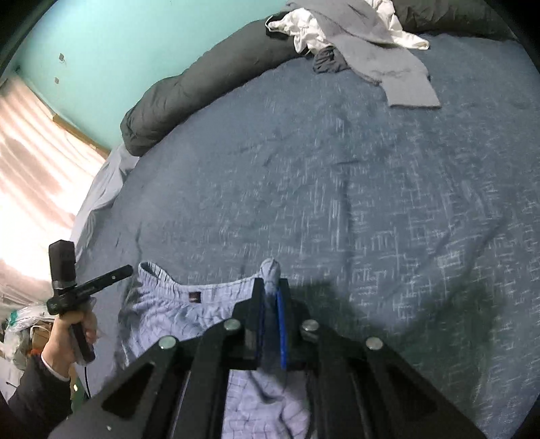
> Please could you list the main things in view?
A bed with a grey-blue cover, a dark rolled bedding item, crumpled grey fabric, some white and grey cloths, a hand holding a black device, dark gripper fingers, a bright curtain and a pale green wall.
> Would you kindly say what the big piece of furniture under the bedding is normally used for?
Sleeping or resting.
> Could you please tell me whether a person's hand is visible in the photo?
Yes, at the left.
> Work out how far the spot at (393, 326) is from the camera's viewpoint. [centimeters]
11.8 cm.
